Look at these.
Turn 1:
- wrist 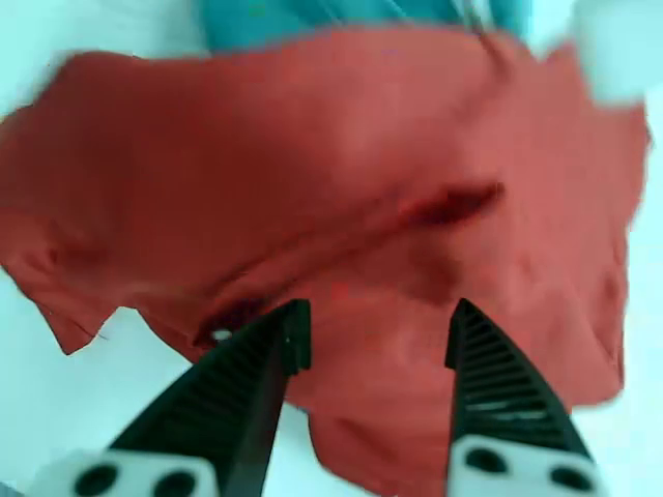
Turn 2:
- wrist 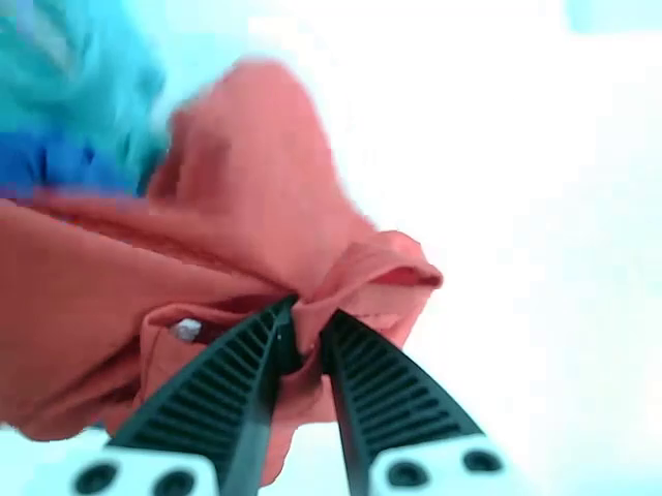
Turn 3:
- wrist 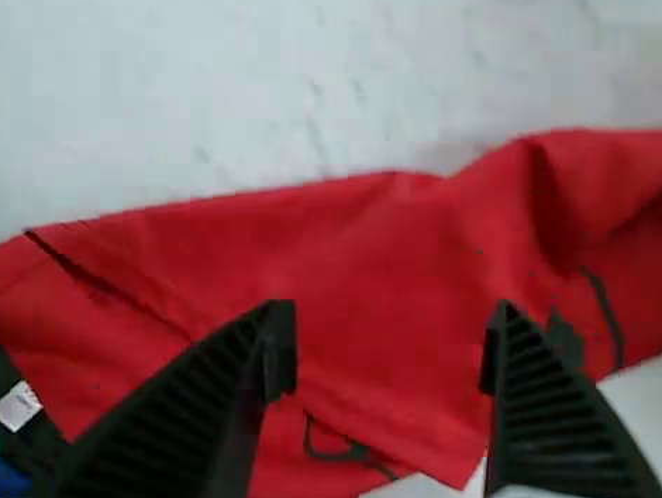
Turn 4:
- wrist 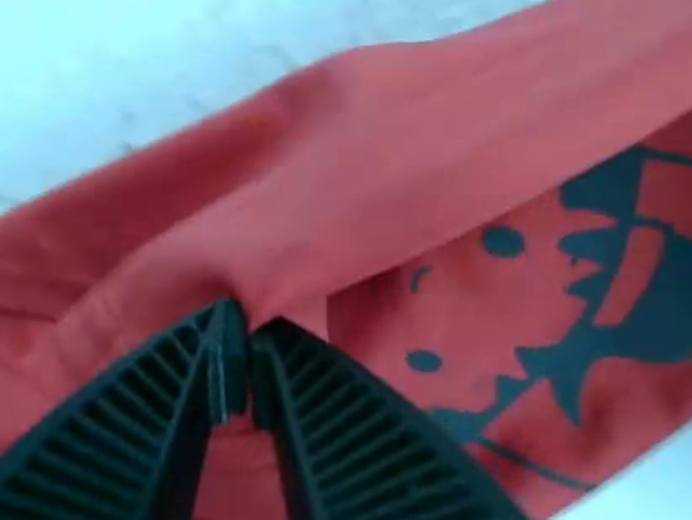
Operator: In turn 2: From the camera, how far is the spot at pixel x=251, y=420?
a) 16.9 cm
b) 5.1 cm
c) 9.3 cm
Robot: c
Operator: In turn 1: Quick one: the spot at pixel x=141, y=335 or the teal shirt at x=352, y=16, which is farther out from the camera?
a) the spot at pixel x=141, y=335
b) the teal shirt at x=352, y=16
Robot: a
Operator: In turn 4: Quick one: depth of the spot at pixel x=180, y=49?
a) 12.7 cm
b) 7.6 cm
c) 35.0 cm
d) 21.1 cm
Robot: d
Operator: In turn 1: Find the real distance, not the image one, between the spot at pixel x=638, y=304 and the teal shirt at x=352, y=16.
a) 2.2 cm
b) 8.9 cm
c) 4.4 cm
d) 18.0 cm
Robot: d
